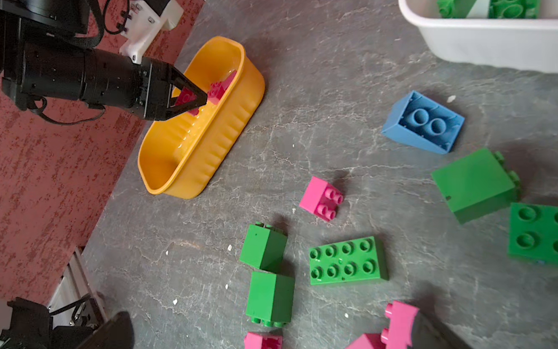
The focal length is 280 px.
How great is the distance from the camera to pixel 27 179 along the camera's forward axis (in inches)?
23.80

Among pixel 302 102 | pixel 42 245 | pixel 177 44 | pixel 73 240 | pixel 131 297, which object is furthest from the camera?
pixel 177 44

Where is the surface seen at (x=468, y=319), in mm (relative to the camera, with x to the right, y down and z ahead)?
(129, 92, 201)

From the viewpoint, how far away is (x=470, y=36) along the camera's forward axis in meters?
0.21

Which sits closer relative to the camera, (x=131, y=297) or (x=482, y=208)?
(x=482, y=208)

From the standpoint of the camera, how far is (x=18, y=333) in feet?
1.16

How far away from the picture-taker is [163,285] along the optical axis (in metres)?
0.42

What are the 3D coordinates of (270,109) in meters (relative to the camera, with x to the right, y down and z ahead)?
(-0.013, -0.089, 0.411)

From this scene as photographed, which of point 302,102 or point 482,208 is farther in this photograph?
point 302,102

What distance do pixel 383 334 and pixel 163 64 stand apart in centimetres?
32.7

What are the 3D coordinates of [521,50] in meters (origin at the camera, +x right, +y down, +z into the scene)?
(0.169, -0.081, 0.204)

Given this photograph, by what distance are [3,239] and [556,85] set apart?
917mm

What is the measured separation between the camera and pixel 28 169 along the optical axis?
60.2cm

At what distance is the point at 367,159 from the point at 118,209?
563 mm

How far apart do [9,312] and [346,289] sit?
437 millimetres

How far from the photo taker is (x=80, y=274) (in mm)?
623

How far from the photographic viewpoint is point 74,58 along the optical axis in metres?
0.28

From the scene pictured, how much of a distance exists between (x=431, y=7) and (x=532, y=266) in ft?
0.71

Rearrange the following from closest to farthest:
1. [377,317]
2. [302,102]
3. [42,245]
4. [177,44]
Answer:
[377,317] → [302,102] → [42,245] → [177,44]

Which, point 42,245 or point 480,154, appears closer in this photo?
point 480,154

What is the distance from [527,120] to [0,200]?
866 mm

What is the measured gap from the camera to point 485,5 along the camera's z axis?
0.27 m

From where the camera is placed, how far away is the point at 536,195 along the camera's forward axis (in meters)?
0.20
